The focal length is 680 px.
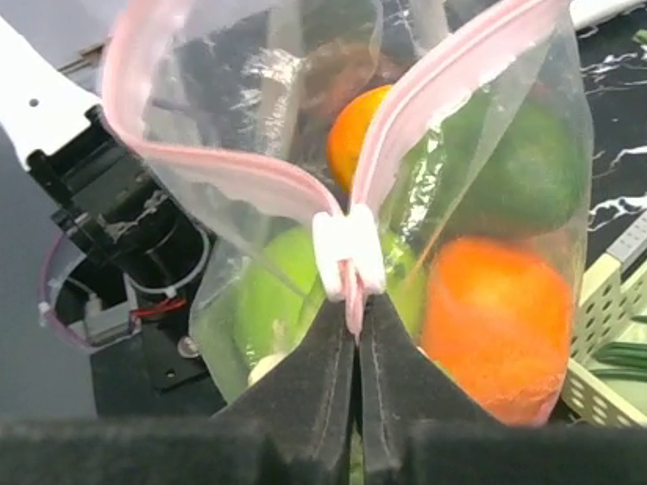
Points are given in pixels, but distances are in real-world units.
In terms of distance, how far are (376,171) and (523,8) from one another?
0.193ft

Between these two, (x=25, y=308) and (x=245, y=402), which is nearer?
(x=245, y=402)

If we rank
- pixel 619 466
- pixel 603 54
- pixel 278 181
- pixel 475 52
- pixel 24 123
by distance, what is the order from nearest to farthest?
pixel 619 466 < pixel 278 181 < pixel 475 52 < pixel 24 123 < pixel 603 54

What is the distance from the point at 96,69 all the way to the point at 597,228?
0.526 m

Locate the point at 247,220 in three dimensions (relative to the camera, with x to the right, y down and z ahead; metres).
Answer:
(-0.016, -0.005, 0.145)

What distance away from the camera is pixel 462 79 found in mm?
153

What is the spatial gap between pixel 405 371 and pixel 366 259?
0.083 ft

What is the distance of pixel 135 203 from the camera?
42.2 cm

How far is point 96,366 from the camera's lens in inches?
19.95

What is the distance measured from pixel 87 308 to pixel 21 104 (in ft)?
0.581

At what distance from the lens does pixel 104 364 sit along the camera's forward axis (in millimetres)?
506

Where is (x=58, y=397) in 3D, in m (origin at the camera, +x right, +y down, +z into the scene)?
(-0.188, 0.110, 0.501)

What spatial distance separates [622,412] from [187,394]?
0.284 m

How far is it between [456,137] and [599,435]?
0.424 ft

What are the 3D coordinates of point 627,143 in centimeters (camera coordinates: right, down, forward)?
(22.6, -7.4, 49.0)

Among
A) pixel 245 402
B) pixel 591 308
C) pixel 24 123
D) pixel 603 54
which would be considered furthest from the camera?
pixel 603 54

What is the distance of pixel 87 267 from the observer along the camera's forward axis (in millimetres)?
541

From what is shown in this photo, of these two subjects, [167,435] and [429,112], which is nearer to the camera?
[167,435]

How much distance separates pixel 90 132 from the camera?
42.4cm

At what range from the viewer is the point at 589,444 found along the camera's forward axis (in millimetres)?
33

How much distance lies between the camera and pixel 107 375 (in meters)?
0.500

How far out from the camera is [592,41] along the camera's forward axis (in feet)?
1.826

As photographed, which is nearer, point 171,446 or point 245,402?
point 171,446
